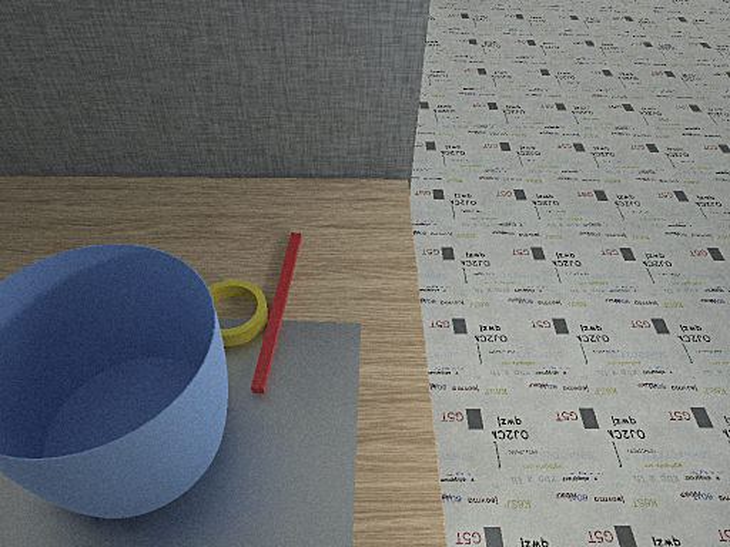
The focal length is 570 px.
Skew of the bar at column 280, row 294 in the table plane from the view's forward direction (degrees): 4 degrees
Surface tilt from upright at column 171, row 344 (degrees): 12 degrees
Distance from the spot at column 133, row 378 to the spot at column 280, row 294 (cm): 22.0cm
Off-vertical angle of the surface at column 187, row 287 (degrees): 1 degree
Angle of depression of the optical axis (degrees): 48 degrees
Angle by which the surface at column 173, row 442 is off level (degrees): 88 degrees
